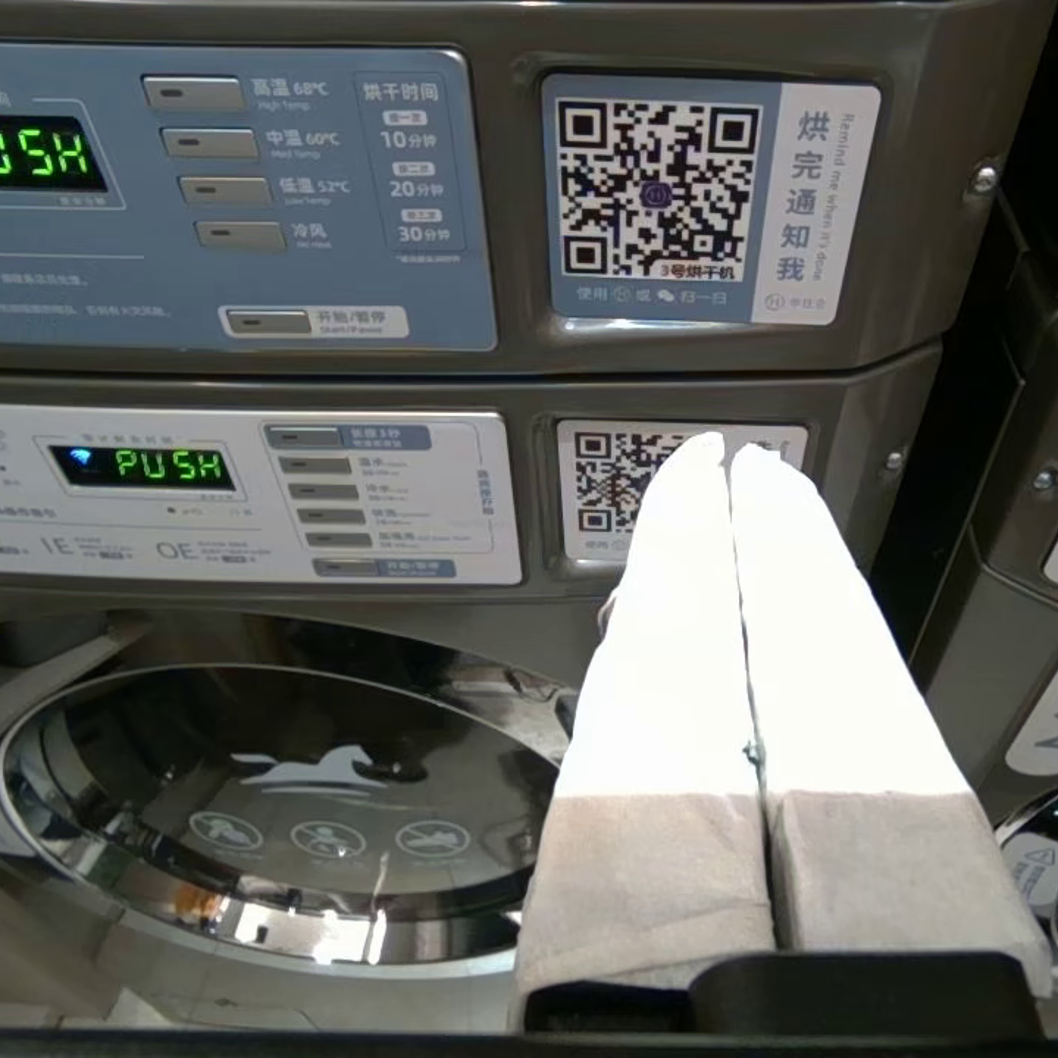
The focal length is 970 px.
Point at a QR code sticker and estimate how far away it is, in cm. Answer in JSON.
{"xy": [654, 156], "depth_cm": 29.3}
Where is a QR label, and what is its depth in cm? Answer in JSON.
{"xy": [614, 453], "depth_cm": 39.0}
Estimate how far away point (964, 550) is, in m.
0.490
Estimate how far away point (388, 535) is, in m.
0.416
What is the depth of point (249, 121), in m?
0.279
